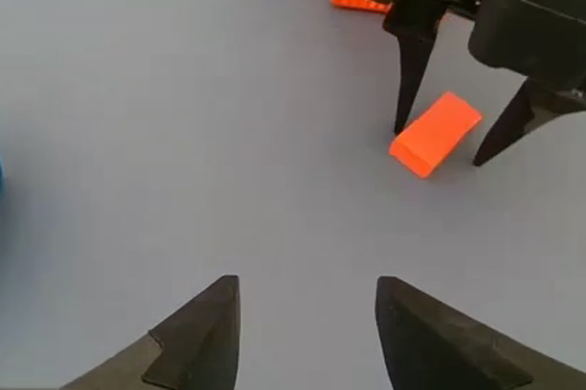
**Would moving the orange-red block @ (423, 145) left or right bring it to the horizontal centre of the image?**
left

**Is the orange-red block @ (423, 145) wider than 5.8 centimetres in width? Reply YES or NO.**
NO

